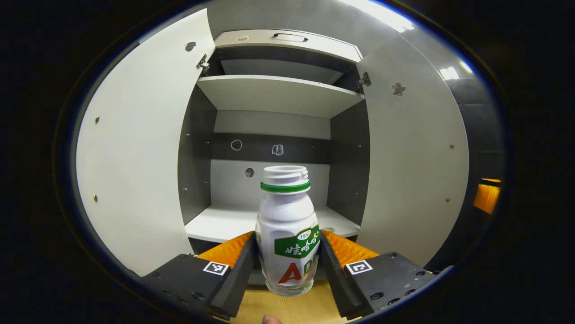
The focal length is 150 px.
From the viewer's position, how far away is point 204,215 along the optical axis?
0.383 m

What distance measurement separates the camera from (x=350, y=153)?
44.4 centimetres

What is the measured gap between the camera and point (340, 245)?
10.2 centimetres

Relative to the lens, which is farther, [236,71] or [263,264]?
[236,71]

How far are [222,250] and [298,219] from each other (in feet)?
0.243

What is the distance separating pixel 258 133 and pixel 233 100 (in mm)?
178

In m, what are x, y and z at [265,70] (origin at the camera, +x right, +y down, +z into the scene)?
(-0.085, -0.427, 0.458)

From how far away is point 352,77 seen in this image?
1.253ft

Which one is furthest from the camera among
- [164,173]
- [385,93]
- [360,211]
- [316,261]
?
[360,211]

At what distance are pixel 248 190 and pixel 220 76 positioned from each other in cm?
45.7

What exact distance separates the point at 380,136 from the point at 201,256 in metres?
0.411

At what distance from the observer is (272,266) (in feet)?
0.333

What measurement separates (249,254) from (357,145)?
0.423m

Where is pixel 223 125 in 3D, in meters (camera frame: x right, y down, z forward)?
(-0.252, -0.178, 0.513)

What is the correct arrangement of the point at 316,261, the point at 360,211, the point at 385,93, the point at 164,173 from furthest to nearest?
the point at 360,211
the point at 385,93
the point at 164,173
the point at 316,261

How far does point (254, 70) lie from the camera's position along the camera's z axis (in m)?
0.450

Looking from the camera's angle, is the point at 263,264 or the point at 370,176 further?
the point at 370,176

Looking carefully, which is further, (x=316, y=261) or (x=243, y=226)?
(x=243, y=226)

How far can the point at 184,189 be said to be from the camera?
11.80 inches

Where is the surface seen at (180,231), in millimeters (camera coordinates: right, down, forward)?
(-242, 171, 226)

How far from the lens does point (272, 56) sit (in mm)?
354

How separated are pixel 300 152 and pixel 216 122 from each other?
14.50 inches

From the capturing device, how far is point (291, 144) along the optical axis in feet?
1.833
